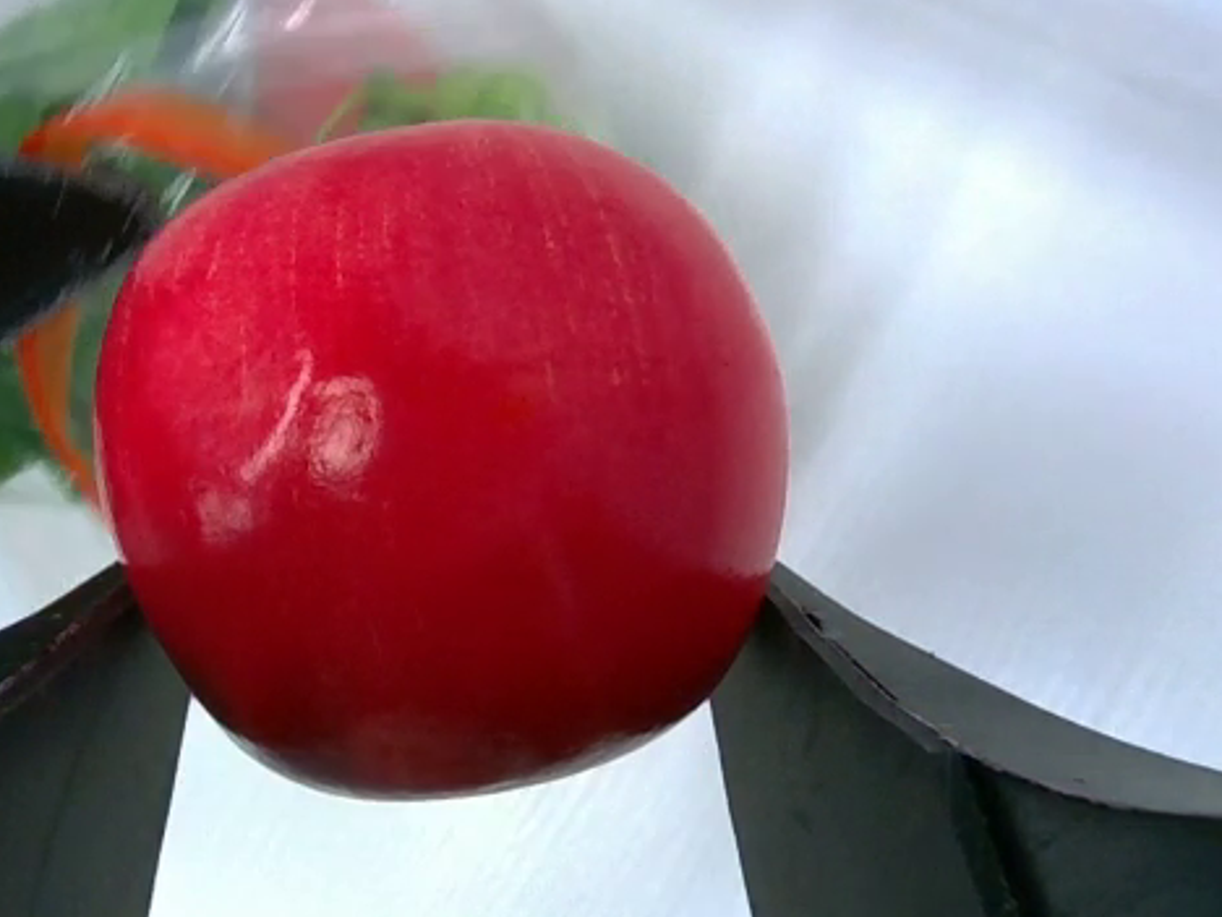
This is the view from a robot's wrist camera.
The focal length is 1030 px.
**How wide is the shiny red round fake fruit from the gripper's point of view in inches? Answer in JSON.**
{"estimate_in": 2.9}

